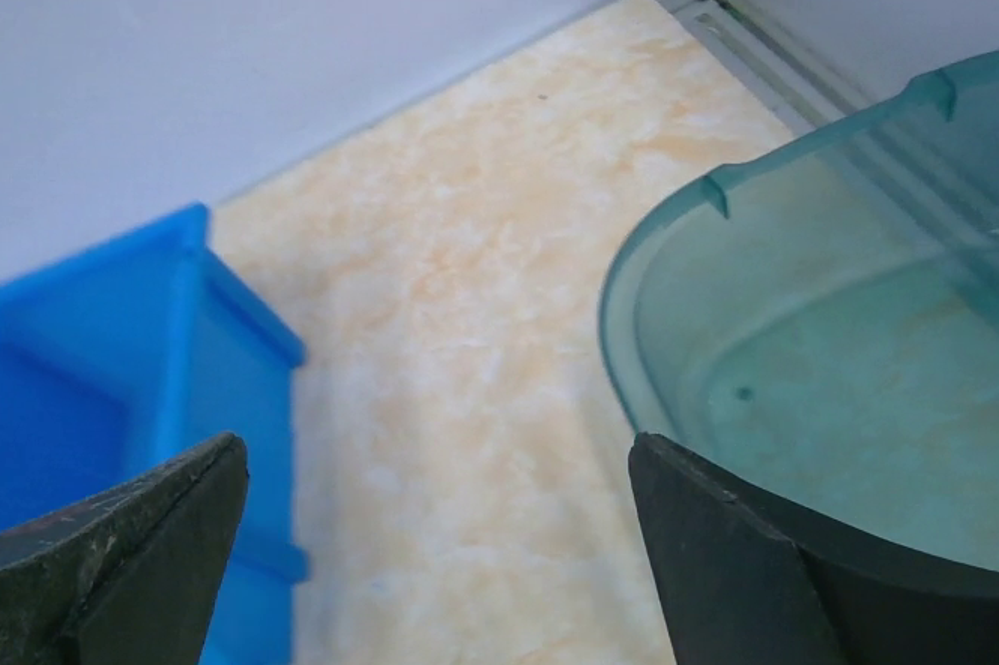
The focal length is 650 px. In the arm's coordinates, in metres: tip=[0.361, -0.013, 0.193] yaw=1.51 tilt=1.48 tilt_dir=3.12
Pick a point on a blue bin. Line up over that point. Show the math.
Blue bin: at (119, 356)
Spot straight below the gripper: (589, 612)
Gap right in the picture: about -0.272 m
Gap up in the picture: about 0.164 m
Picture right, in the arm's axes = (cos(yaw), sin(yaw)) = (cos(1.51), sin(1.51)) = (0.061, 0.998)
Picture up, in the arm's axes = (-sin(yaw), cos(yaw)) = (-0.998, 0.061)
Move = gap right * picture right + gap up * picture up = -0.272 * (0.061, 0.998) + 0.164 * (-0.998, 0.061) = (-0.180, -0.261) m
Target = tip + move = (0.361, -0.013) + (-0.180, -0.261) = (0.181, -0.274) m
Distance to move = sqrt((-0.180)^2 + (-0.261)^2) = 0.317 m
Lined up before moving (within 0.02 m)? 0.317 >= 0.02, so no
